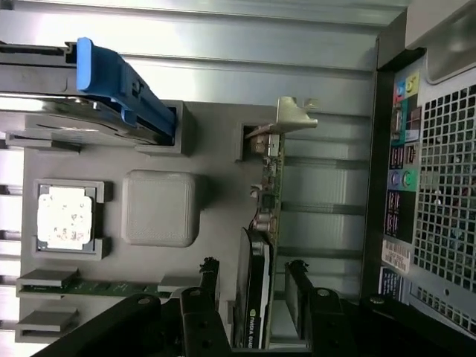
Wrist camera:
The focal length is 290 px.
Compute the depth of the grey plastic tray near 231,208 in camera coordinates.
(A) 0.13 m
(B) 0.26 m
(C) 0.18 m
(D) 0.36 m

B

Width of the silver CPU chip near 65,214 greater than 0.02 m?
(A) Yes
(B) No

A

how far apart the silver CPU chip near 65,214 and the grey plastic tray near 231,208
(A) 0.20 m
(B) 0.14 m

B

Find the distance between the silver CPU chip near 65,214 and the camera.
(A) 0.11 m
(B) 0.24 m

B

